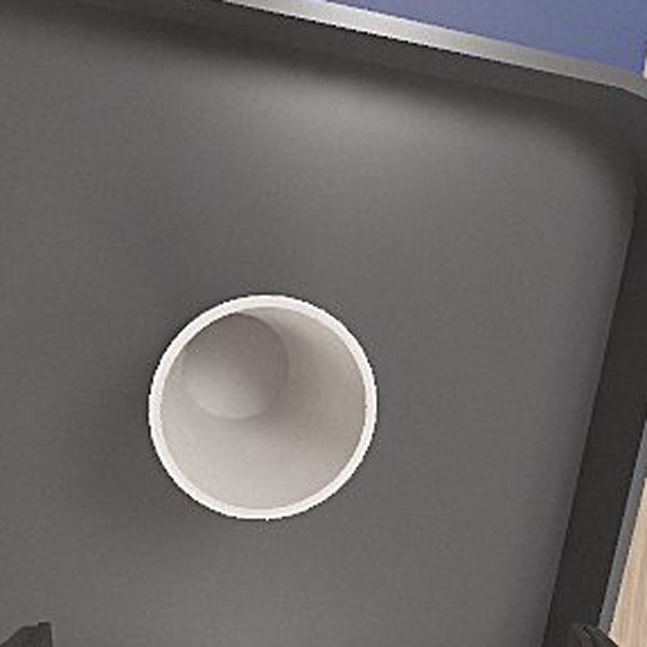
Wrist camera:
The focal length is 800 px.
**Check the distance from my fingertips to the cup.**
Distance from the fingertips to the cup: 0.195m.

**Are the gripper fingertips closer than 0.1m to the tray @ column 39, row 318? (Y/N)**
N.

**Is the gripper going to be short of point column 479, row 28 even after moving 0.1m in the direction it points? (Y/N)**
Y.

